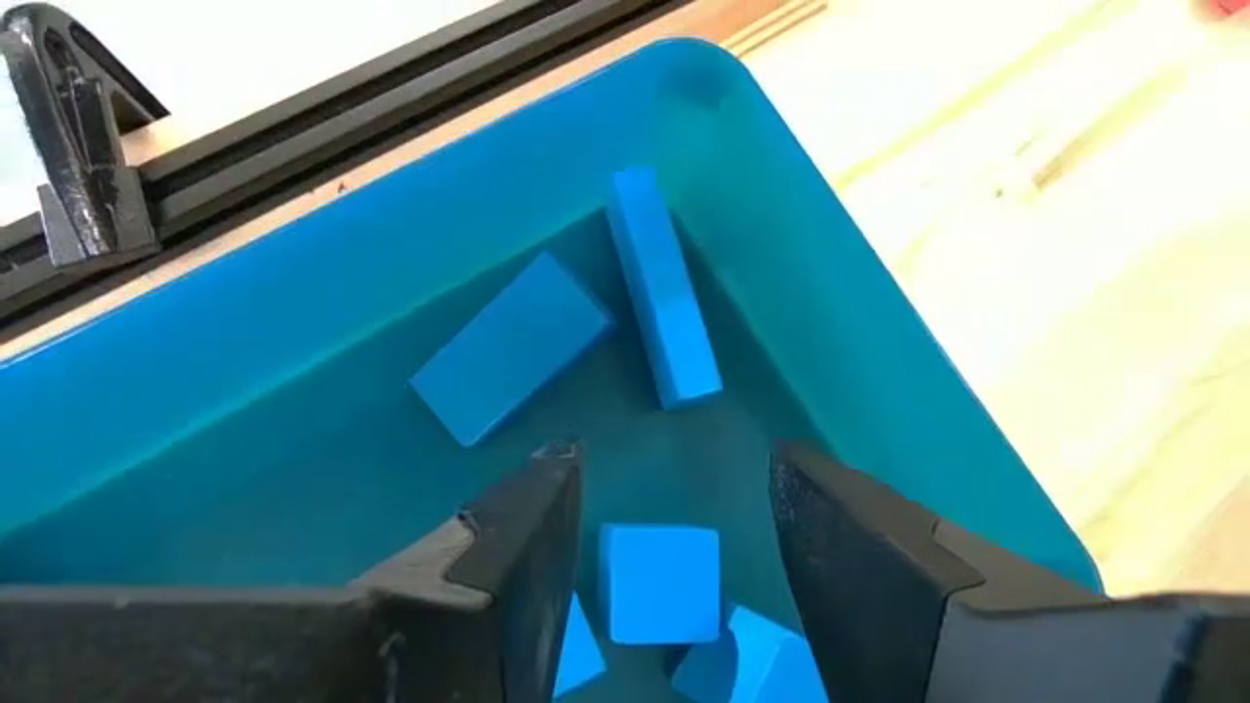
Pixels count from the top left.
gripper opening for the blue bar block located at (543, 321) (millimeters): 29
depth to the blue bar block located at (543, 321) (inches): 7.7
